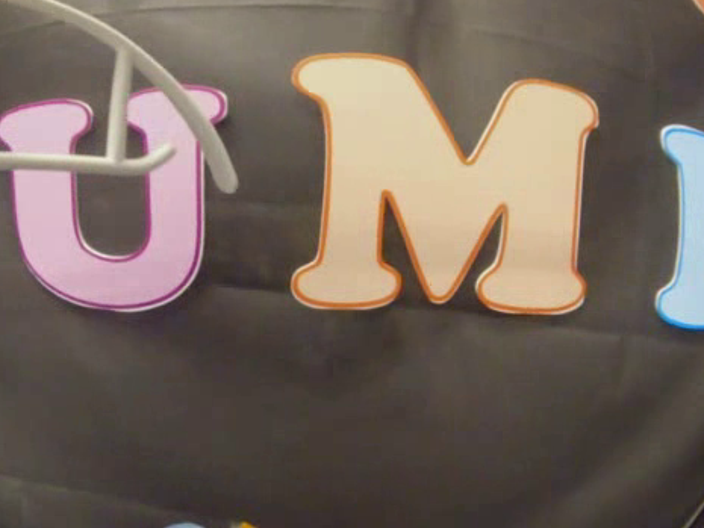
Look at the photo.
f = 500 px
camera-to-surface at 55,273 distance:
19.8 inches
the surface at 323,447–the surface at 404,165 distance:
14.6 inches
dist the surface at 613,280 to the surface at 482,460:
11.7 inches
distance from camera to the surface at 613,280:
21.2 inches
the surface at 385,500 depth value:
21.3 inches
